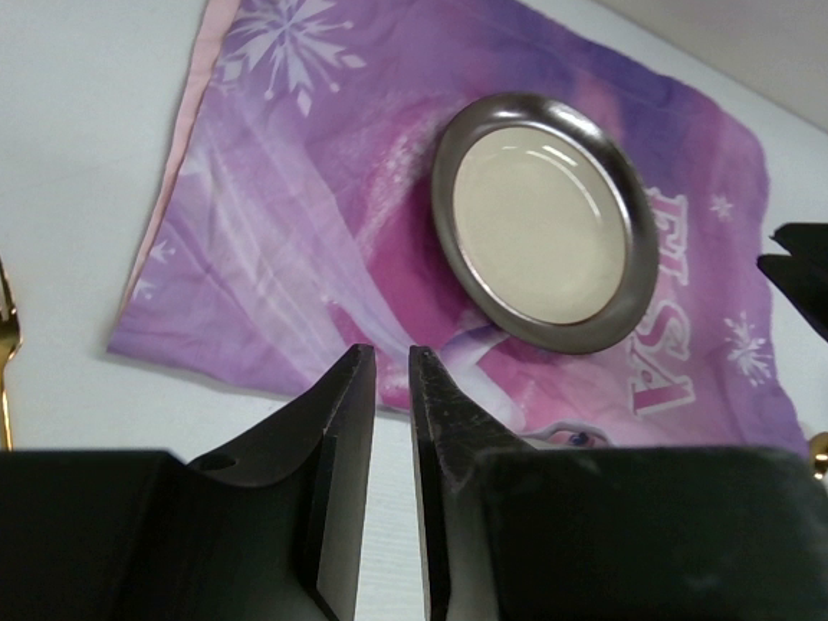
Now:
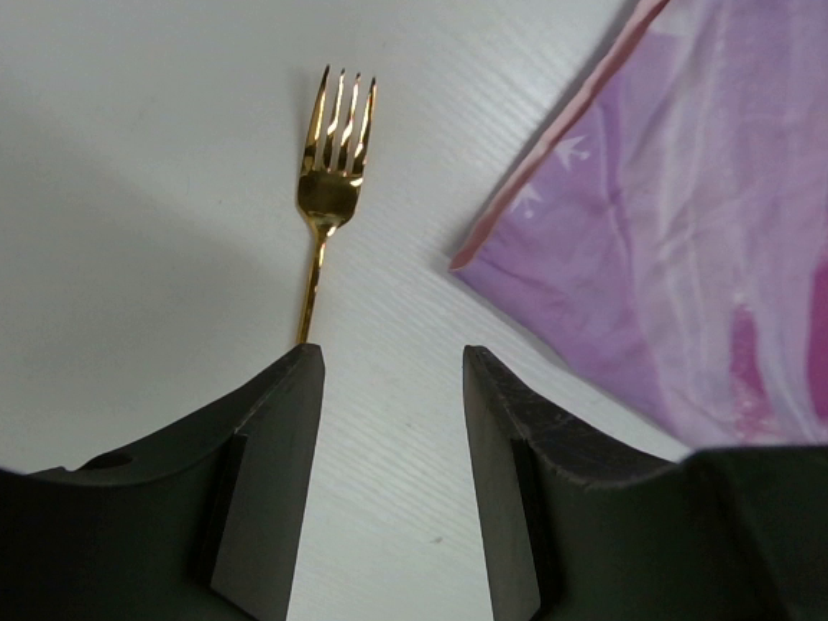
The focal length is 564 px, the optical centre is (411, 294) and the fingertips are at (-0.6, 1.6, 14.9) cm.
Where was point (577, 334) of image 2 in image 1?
[216, 356]
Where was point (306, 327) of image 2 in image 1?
[7, 436]
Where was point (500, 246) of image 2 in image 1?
[132, 319]
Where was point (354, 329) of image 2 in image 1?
[50, 425]
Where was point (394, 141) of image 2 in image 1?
[35, 290]
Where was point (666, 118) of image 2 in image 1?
[217, 215]
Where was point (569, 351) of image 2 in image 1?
[218, 370]
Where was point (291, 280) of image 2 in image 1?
out of view
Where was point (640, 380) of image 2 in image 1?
[279, 370]
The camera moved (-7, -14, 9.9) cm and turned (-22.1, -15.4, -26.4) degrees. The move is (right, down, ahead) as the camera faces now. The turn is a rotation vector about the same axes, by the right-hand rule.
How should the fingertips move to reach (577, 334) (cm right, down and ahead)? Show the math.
In image 1: (216, 356)
Lens distortion: small
Without the rotation = (216, 356) rotated by (22.1, 15.4, 26.4) degrees = (409, 83)
Shift in y = 83 - 334 = -251 px
Pixels from centre = 83 - 294 = -211 px
Depth = (focal length * move down - pixels from centre * move ahead) / shift = (564 * (-14) - (-211) * 9.9) / (-251) = (-7896 - (-2088.9)) / (-251) = -5807.1 / (-251) = 23.1 cm
Right of the camera = (x - centre x) * depth / focal length = (577 - 411) * 23.1 / 564 = 6.8 cm
Down from the camera = (y - centre y) * depth / focal length = (334 - 294) * 23.1 / 564 = 1.6 cm
Offset = (right, down, depth) - fingertips = (6.8, 1.6, 23.1) - (-0.6, 1.6, 14.9) = (7.4, 0.0, 8.2) cm
Would the fingertips close on that exact spot? no
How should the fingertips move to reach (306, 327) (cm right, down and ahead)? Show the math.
In image 1: (7, 436)
Lens distortion: small
Without the rotation = (7, 436) rotated by (22.1, 15.4, 26.4) degrees = (220, 75)
Shift in y = 75 - 327 = -252 px
Pixels from centre = 75 - 294 = -219 px
Depth = (focal length * move down - pixels from centre * move ahead) / shift = (564 * (-14) - (-219) * 9.9) / (-252) = (-7896 - (-2168.1)) / (-252) = -5727.9 / (-252) = 22.7 cm
Right of the camera = (x - centre x) * depth / focal length = (306 - 411) * 22.7 / 564 = -4.2 cm
Down from the camera = (y - centre y) * depth / focal length = (327 - 294) * 22.7 / 564 = 1.3 cm
Offset = (right, down, depth) - fingertips = (-4.2, 1.3, 22.7) - (-0.6, 1.6, 14.9) = (-3.6, -0.3, 7.8) cm
Would the fingertips close on that exact spot? no
